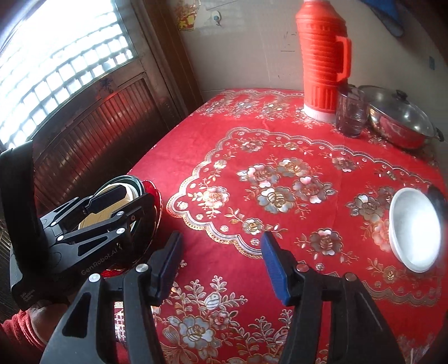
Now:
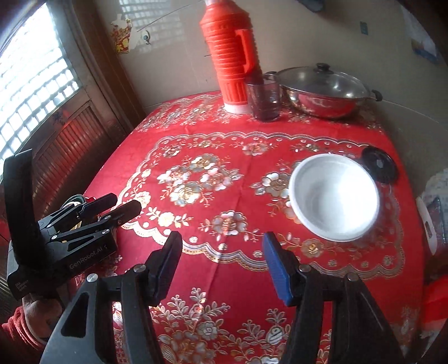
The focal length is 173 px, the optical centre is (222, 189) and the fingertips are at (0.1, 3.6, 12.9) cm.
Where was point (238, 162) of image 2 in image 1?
[330, 175]
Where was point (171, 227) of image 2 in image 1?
[259, 237]
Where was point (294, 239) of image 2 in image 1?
[379, 265]
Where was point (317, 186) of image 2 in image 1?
[398, 217]
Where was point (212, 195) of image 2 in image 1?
[308, 207]
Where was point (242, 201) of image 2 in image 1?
[338, 219]
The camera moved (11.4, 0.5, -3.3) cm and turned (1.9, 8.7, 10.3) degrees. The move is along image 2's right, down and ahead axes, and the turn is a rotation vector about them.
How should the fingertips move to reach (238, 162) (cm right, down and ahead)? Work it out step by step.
Same point in image 1: (330, 175)
Lens distortion: too large to triangulate
Estimated depth ≈ 32.5 cm
Right of the camera = (x - centre x) × depth / focal length = (238 - 222) × 32.5 / 173 = 3.0 cm
Down from the camera = (y - centre y) × depth / focal length = (162 - 189) × 32.5 / 173 = -5.1 cm
Offset = (right, down, depth) - fingertips = (3.0, -5.1, 32.5) - (0.1, 3.6, 12.9) = (2.9, -8.7, 19.6) cm
Would closing now pinch that exact spot? no
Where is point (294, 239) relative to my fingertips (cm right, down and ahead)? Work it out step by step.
Same point in image 1: (379, 265)
Lens distortion: too large to triangulate
Estimated depth ≈ 21.0 cm
Right of the camera ≈ 9.7 cm
Down from the camera ≈ 6.7 cm
Offset = (right, down, depth) - fingertips = (9.7, 6.7, 21.0) - (0.1, 3.6, 12.9) = (9.6, 3.1, 8.1) cm
Would closing now pinch that exact spot? no
